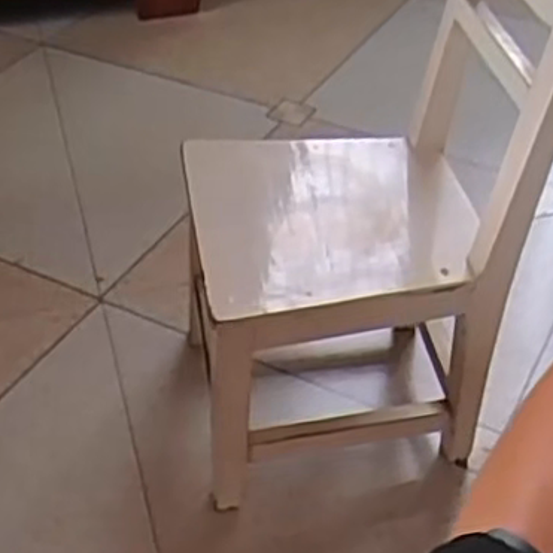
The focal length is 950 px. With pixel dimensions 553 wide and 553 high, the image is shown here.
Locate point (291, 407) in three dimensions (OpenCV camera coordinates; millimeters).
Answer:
(20, 171, 1241)

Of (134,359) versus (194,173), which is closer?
(194,173)

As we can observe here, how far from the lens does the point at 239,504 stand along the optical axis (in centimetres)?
106.8

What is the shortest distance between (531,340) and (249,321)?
548 mm

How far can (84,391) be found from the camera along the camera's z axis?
47.09 inches

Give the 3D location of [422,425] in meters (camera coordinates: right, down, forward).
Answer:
(0.164, 0.167, 1.065)

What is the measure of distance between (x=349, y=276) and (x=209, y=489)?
0.31 metres

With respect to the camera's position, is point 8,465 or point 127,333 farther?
point 127,333

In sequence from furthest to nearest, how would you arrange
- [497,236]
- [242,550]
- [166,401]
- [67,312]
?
[67,312] → [166,401] → [242,550] → [497,236]

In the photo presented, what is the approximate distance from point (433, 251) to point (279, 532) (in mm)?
355

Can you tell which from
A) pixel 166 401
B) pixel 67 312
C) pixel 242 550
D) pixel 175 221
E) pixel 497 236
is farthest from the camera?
pixel 175 221

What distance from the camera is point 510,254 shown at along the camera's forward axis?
0.92 m

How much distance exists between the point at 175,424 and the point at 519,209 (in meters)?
0.51

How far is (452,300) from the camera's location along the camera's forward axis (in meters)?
0.94

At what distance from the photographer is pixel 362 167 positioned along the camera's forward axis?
43.37 inches

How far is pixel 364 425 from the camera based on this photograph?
3.455 feet

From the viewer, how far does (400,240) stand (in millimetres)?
1017

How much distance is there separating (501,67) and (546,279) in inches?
18.55

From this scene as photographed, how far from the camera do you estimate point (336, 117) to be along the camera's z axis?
173.8cm

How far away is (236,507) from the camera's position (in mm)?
1067

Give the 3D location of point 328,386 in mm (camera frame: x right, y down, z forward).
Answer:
(69, 146, 1256)

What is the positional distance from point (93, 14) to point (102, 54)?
0.471ft
